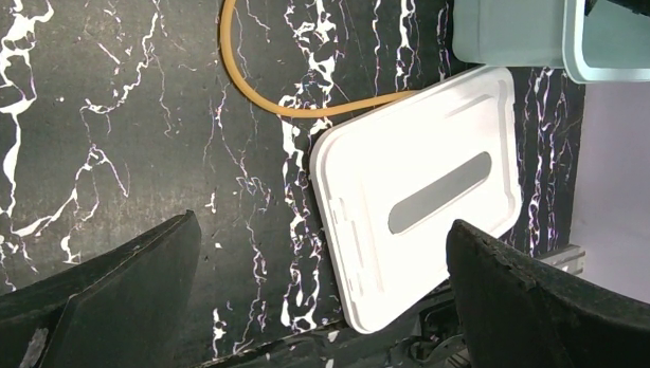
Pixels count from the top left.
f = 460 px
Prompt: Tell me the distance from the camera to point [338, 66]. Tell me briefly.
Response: Looks like 15.8 in.

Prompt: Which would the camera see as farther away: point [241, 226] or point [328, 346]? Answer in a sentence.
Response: Point [328, 346] lies farther out.

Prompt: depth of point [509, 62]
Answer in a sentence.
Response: Point [509, 62] sits about 17.3 in away.

